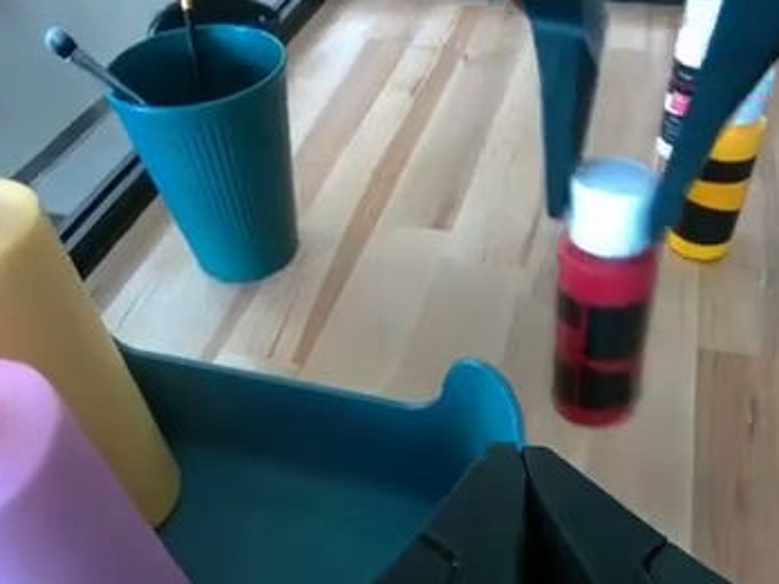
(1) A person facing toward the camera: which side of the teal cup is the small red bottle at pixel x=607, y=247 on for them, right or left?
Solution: left
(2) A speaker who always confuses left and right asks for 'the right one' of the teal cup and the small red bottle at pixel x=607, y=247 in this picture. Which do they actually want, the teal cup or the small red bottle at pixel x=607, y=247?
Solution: the teal cup
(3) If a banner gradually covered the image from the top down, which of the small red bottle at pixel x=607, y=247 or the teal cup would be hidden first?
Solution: the teal cup
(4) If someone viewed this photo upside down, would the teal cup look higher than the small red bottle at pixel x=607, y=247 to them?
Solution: no
